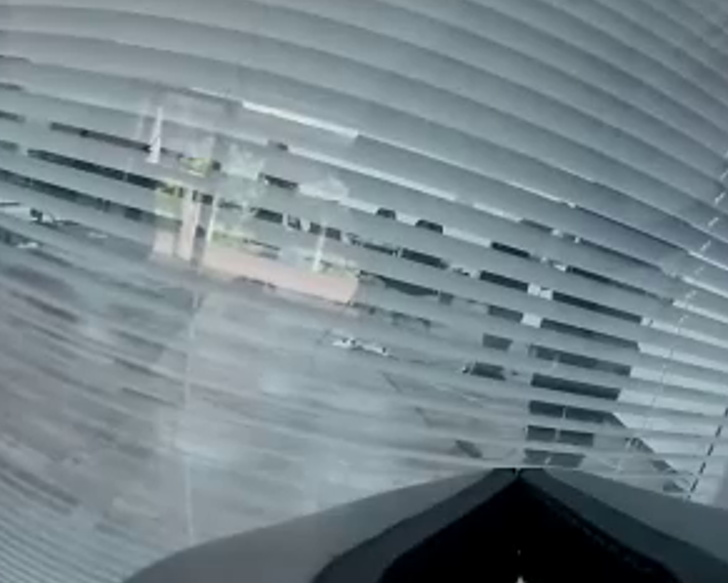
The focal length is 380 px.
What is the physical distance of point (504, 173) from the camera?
9.22 inches

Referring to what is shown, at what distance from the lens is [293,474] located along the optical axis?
28.1 cm

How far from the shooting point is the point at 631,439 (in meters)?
0.26

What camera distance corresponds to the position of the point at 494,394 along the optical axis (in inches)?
10.23

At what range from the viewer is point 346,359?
263 millimetres

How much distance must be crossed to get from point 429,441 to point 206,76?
29.5 cm

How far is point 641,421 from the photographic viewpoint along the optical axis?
0.26 meters

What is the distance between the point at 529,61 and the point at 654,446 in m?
0.35

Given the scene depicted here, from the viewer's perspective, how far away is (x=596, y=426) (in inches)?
10.19

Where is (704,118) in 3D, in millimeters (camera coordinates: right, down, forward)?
(266, -150, 208)

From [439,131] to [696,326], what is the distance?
0.27 m

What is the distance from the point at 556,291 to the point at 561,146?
0.347 ft

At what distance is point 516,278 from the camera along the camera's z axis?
245mm

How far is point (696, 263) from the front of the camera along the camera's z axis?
22.9 centimetres

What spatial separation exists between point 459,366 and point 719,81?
1.096ft

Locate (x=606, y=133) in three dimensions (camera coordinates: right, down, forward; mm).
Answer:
(168, -119, 221)

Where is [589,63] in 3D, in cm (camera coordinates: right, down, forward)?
(15.0, -17.1, 21.4)

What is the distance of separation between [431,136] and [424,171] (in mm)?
24
